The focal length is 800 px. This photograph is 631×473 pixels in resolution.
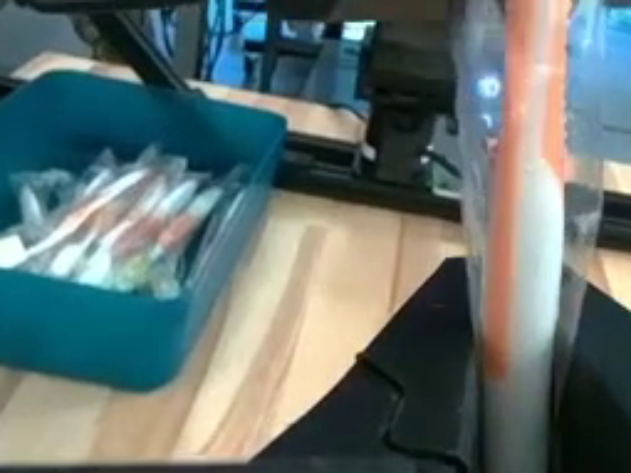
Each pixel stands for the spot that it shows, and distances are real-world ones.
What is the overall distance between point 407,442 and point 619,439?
0.018m

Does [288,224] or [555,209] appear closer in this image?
[555,209]

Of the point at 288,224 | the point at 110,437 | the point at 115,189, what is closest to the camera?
the point at 110,437

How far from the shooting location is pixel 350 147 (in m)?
0.697

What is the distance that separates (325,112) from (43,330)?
1.418 feet

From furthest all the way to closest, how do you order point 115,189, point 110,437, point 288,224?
point 288,224
point 115,189
point 110,437

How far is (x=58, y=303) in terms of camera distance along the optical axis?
421 millimetres

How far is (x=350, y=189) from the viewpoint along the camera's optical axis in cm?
65.2

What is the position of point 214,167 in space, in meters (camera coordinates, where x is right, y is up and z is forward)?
(-0.075, 0.054, 0.631)

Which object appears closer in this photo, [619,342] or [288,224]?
[619,342]

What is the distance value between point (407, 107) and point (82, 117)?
246mm

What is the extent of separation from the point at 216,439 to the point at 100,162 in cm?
25.8

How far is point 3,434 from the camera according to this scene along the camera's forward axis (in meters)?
0.419

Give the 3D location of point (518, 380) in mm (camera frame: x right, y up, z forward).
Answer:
(21, -15, 81)

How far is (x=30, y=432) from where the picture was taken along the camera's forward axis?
42.1 centimetres

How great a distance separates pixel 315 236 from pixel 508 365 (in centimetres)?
52.6

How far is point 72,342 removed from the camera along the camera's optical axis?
436 millimetres

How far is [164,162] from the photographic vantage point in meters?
0.618

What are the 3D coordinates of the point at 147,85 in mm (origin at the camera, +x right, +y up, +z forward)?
(-125, 116, 630)

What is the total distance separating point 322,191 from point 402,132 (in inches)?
3.16

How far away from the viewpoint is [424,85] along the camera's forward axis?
599 millimetres

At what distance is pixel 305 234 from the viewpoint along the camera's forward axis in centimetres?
60.8

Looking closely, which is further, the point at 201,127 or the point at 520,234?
the point at 201,127
